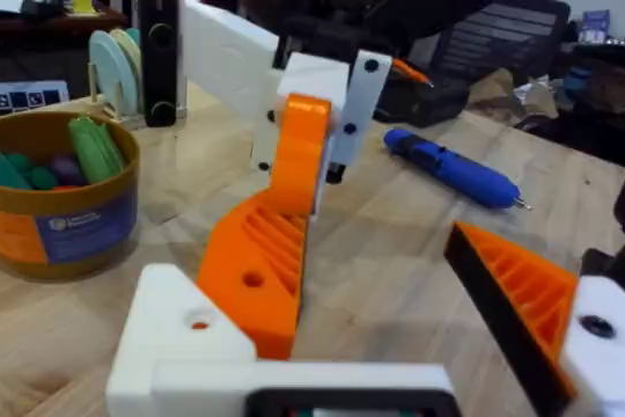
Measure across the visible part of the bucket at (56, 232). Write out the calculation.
Real size ≈ 15.5 cm
Edges: (45, 112), (45, 278)
Apparent size = 278 - 112 = 166 px
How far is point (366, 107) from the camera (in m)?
0.249
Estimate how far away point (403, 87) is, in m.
0.773
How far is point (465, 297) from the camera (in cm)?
42.7
